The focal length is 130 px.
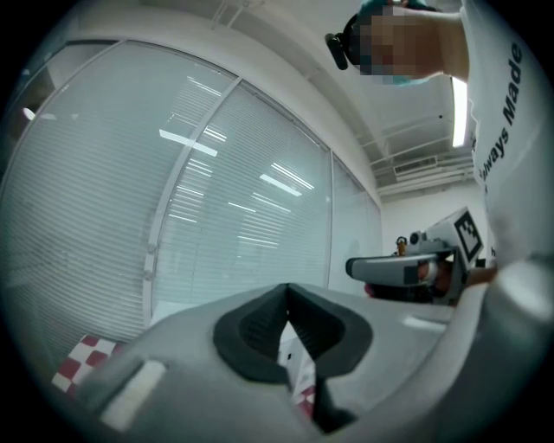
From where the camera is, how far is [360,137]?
6.863 feet

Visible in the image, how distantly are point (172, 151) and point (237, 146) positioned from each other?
33.5cm

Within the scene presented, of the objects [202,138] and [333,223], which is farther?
[333,223]

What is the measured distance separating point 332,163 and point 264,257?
1223mm

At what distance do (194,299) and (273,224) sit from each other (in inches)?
20.95

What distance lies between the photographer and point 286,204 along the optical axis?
81.0 centimetres

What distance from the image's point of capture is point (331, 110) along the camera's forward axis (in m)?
1.585

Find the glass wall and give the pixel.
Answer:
(217,174)

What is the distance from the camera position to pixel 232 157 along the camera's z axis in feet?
2.040

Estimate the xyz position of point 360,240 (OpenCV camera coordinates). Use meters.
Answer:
(1.054, 0.241, 1.524)

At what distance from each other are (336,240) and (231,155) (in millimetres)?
1061

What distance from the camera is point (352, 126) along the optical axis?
1.948 m

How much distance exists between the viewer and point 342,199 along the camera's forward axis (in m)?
1.313

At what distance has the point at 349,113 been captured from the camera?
68.15 inches

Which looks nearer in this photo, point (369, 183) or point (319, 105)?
point (319, 105)

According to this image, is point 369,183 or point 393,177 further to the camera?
point 393,177

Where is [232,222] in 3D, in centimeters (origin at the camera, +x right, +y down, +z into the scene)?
(-21.7, 0.6, 58.9)

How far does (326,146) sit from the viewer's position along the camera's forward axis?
4.149 feet
